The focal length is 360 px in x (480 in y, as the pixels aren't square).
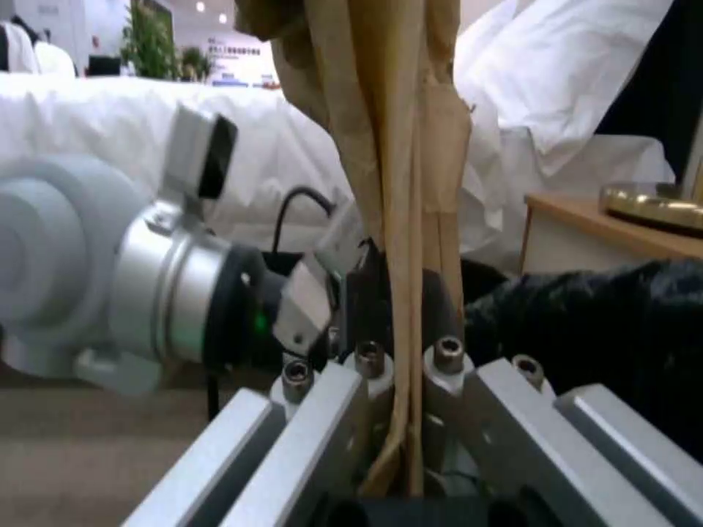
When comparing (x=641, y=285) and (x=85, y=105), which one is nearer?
(x=641, y=285)

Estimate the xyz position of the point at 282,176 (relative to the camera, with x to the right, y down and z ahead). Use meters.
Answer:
(-0.125, -0.119, 0.644)

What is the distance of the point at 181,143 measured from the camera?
0.213 m

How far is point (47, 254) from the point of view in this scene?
0.188 m

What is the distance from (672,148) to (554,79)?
276mm

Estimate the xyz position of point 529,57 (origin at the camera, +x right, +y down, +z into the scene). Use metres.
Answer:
(0.405, -0.354, 0.808)

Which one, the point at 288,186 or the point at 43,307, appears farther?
the point at 288,186

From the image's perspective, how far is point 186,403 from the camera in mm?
841

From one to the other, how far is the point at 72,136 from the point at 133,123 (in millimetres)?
99

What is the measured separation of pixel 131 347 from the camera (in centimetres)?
21.2

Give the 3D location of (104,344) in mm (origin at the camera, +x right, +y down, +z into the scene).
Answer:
(-152, 37, 218)

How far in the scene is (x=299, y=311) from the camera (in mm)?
207

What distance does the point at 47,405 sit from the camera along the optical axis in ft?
2.719

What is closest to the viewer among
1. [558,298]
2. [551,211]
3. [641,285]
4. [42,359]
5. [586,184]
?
[641,285]

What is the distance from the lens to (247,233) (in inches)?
26.04

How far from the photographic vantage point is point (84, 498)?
0.622 meters

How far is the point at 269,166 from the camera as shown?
2.107ft

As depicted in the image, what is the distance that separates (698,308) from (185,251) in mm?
239

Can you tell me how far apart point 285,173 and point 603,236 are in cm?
48.7

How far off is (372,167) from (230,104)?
622mm

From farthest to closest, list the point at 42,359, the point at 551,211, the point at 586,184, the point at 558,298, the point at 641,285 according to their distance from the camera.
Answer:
1. the point at 586,184
2. the point at 551,211
3. the point at 42,359
4. the point at 558,298
5. the point at 641,285

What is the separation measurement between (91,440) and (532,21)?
1.211 metres

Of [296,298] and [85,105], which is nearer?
[296,298]
